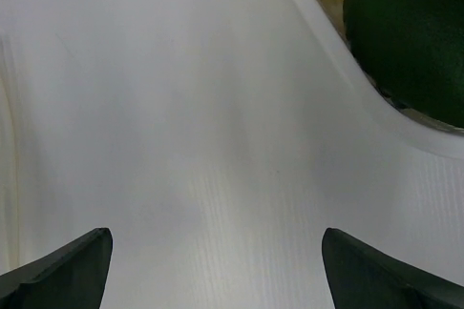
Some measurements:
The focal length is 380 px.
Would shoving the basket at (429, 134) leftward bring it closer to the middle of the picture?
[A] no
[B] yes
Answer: [B]
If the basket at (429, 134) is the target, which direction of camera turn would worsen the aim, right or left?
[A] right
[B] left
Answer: [B]
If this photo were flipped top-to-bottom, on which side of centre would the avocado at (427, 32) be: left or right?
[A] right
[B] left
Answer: [A]
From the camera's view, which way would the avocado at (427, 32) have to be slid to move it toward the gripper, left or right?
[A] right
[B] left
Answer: [B]
